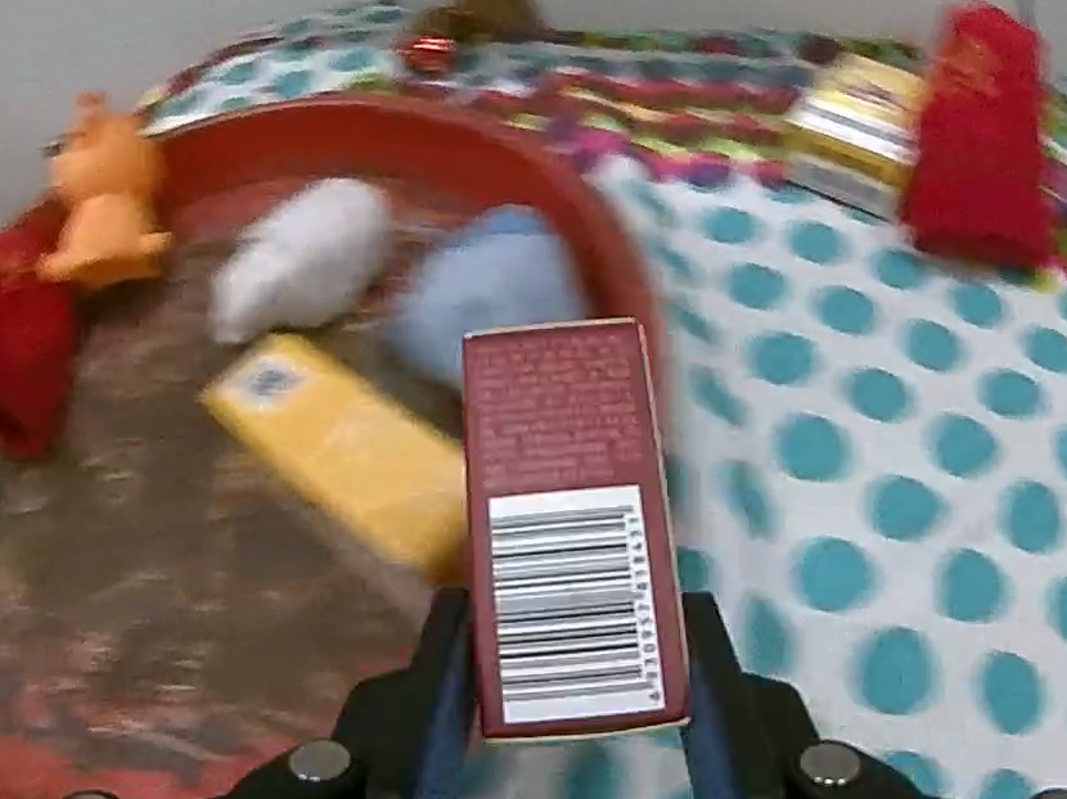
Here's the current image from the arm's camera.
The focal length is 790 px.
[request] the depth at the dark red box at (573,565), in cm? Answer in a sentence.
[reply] The z-distance from the camera to the dark red box at (573,565) is 10.8 cm.
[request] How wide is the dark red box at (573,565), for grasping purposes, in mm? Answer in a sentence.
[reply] The physical width of the dark red box at (573,565) comes out to 28 mm.
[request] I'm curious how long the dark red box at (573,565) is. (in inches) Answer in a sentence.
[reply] The longest visible dimension of the dark red box at (573,565) is 2.3 in.
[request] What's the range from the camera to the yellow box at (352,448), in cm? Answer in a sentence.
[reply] The camera sees the yellow box at (352,448) at a depth of 18.4 cm.
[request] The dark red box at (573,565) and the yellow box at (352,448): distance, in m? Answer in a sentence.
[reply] The yellow box at (352,448) lies at a distance from the dark red box at (573,565) of about 0.093 m.
